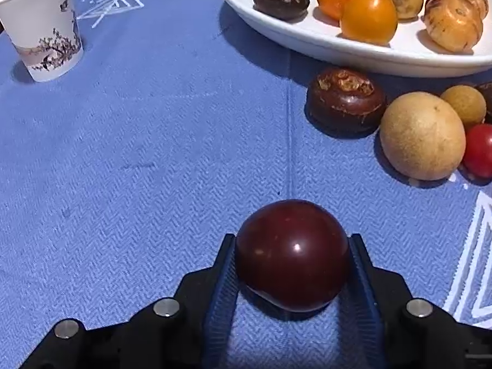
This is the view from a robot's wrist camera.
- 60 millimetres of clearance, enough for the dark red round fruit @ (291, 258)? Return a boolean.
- true
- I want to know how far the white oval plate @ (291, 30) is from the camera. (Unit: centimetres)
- 17.6 centimetres
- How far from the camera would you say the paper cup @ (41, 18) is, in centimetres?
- 17.9 centimetres
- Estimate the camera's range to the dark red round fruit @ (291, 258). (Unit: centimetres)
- 9.8 centimetres
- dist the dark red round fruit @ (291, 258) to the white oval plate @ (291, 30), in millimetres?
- 127 millimetres
